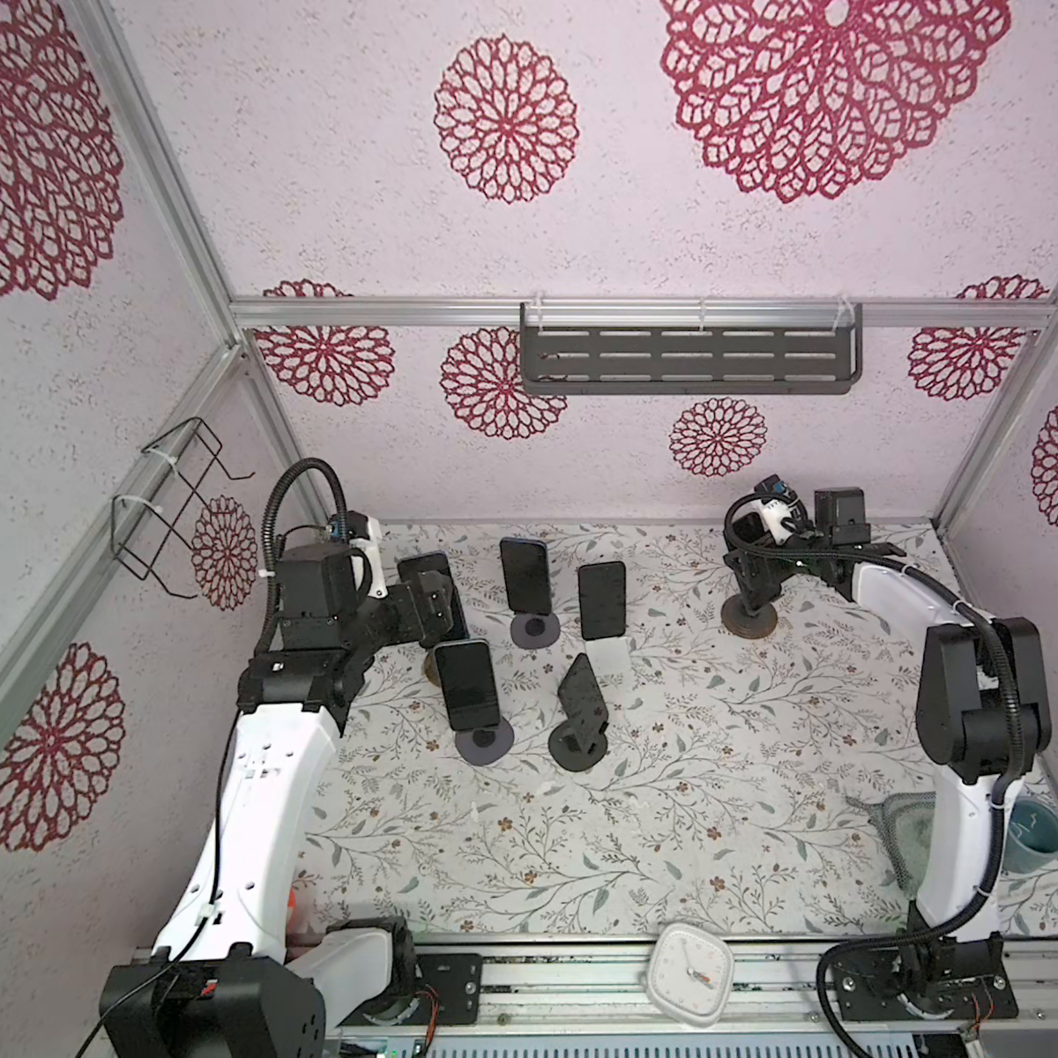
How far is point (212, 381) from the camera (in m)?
0.904
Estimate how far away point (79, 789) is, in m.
0.705
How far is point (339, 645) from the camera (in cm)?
57.4
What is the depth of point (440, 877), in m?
0.840
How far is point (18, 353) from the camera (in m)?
0.628
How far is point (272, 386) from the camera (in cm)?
104.4
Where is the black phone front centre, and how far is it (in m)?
(587, 709), 1.026 m
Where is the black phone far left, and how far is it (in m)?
(457, 620), 0.977 m
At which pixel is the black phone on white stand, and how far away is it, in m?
(599, 579), 0.960 m
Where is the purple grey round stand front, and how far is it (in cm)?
(480, 747), 95.2 cm
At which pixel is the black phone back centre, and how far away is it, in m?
(527, 570), 0.979 m
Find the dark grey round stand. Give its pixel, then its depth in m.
(576, 745), 0.885 m
